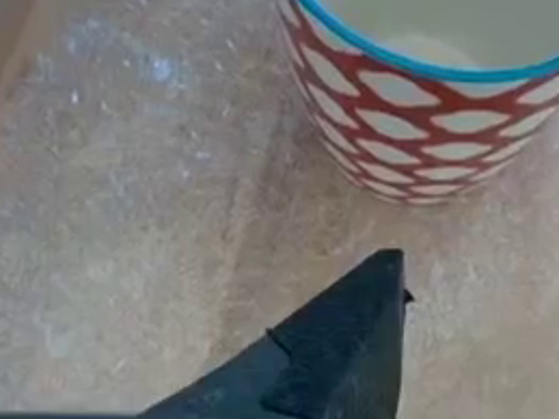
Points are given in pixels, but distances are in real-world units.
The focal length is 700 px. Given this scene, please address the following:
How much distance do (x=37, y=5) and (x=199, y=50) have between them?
0.059m

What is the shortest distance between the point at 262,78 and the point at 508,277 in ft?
0.355

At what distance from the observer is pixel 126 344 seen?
223mm

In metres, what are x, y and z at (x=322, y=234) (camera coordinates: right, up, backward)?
(0.015, -0.008, -0.229)

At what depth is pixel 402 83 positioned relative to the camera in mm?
141

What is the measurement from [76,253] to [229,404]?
0.175m

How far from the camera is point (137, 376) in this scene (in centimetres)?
22.0

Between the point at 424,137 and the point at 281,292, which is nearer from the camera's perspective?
the point at 424,137

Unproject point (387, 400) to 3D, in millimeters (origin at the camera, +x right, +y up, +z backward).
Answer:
(15, -25, -93)

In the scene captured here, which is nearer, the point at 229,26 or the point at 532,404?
the point at 532,404

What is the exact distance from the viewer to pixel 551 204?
0.742 ft

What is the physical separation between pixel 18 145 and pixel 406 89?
0.149 m

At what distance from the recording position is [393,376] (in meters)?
0.098

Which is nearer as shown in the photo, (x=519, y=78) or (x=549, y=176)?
(x=519, y=78)

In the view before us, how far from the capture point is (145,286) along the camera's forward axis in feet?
0.748

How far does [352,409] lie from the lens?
7.7 cm

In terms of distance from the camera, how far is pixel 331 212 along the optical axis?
9.10 inches

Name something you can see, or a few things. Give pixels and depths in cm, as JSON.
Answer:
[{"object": "bubble wrap", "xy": [46, 204], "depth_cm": 23.8}]
